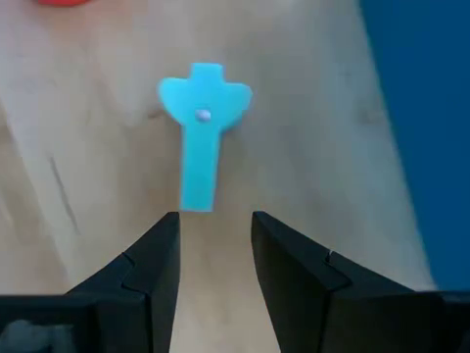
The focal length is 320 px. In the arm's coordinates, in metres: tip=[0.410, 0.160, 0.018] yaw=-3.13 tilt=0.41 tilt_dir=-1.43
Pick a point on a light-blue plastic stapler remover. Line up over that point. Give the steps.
Light-blue plastic stapler remover: at (205, 101)
Spot straight below the gripper: (222, 221)
Error right in the image ~ -0.006 m
Error up in the image ~ 0.045 m
Image right, in the arm's axes = (cos(yaw), sin(yaw)) = (cos(-3.13), sin(-3.13)) = (-1.000, -0.012)
Image up, in the arm's axes = (-sin(yaw), cos(yaw)) = (0.012, -1.000)
Move = error right * image right + error up * image up = -0.006 * (-1.000, -0.012) + 0.045 * (0.012, -1.000) = (0.007, -0.045) m
Target = tip + move = (0.410, 0.160) + (0.007, -0.045) = (0.417, 0.115) m
Length of the move = sqrt(0.007**2 + (-0.045)**2) = 0.046 m
Already lined up (within 0.02 m)? 0.046 >= 0.02, so no
